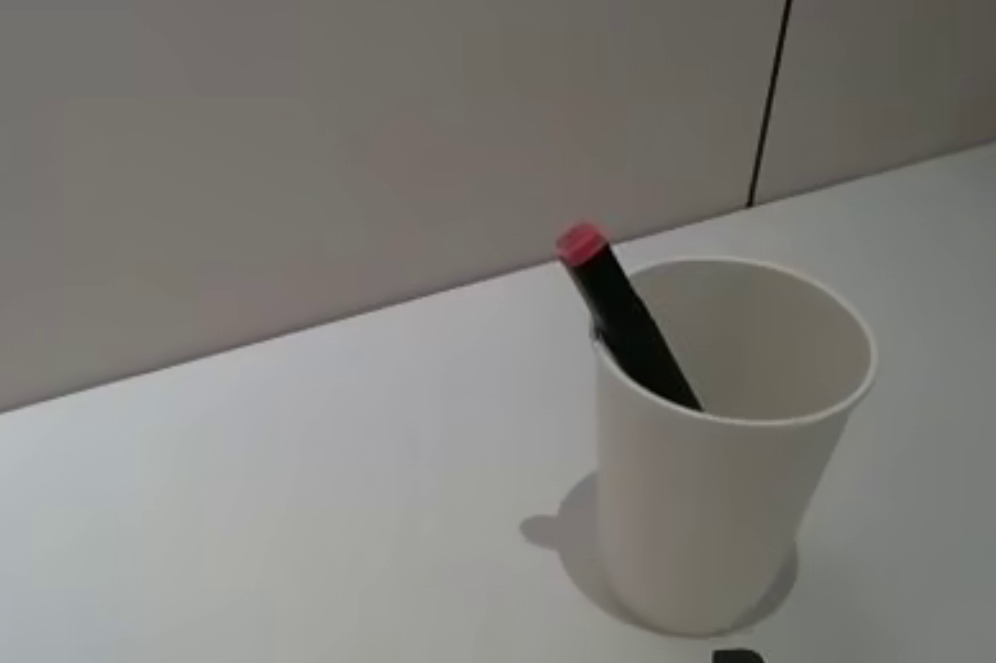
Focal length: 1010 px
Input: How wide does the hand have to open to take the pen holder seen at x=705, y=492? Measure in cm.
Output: 7.4 cm.
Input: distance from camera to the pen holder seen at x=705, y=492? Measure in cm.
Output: 30.3 cm.
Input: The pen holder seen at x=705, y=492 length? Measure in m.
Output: 0.129 m.
